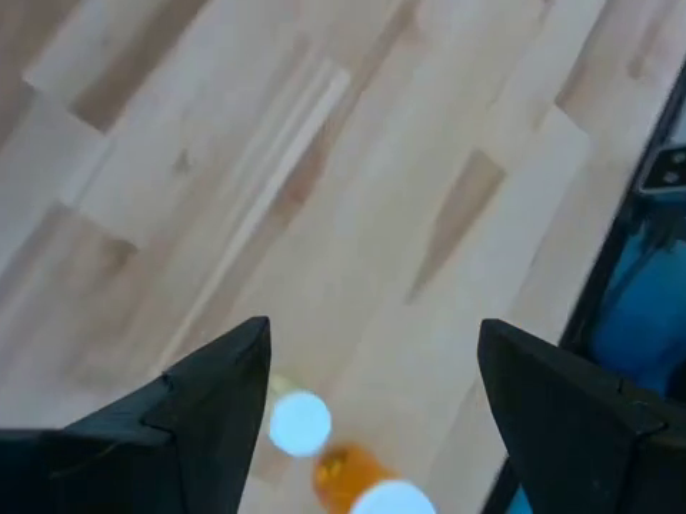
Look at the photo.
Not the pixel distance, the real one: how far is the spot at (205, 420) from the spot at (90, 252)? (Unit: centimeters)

20.9 centimeters

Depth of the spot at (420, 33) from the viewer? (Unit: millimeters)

That's 313 millimeters.

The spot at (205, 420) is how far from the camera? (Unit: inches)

That's 2.6 inches.

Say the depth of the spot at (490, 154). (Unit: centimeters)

It's 33.6 centimeters away.

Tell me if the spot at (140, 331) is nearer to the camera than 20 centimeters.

No.

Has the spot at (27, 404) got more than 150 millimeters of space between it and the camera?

Yes.

